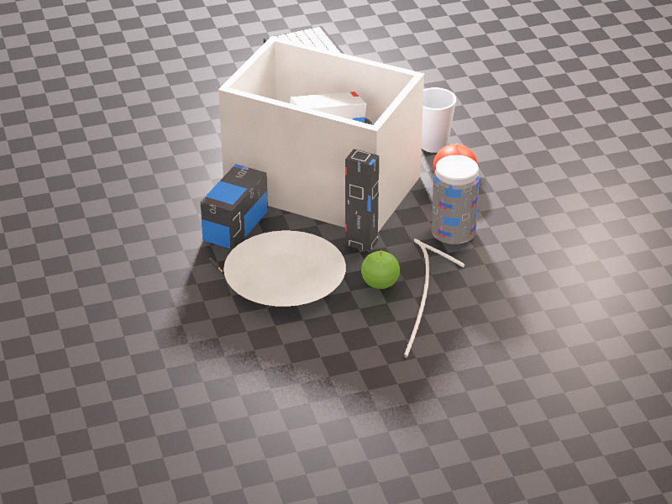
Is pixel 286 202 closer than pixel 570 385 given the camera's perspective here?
No

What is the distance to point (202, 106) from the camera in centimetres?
318.1

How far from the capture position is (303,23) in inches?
135.26

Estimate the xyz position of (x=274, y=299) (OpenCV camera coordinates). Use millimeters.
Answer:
(-102, 78, 2697)

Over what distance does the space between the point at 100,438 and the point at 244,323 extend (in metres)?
0.337

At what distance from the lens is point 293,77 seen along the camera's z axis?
2.976 meters

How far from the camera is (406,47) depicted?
11.012 feet

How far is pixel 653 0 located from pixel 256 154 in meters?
1.109

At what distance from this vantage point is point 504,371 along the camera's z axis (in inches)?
101.25

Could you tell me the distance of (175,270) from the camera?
2776mm

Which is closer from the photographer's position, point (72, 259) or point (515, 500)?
point (515, 500)

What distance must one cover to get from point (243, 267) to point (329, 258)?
0.148 m

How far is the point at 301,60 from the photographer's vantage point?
2944 millimetres

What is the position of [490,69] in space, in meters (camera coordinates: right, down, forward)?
(0.312, -0.368, 3.289)

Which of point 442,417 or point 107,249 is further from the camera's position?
point 107,249

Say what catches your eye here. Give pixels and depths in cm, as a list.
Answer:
- cup (437,118): 299.7 cm

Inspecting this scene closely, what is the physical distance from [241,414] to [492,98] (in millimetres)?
1002

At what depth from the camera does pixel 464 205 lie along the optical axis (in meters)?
2.774
